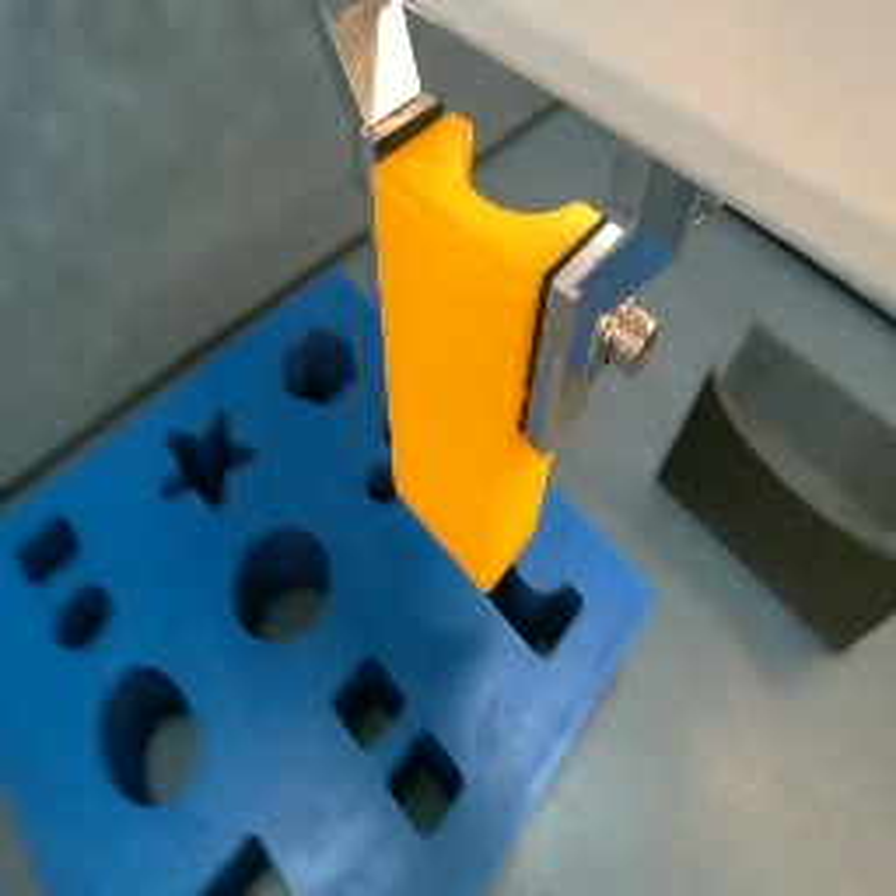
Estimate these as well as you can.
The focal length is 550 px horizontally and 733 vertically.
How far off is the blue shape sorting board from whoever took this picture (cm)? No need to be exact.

22 centimeters.

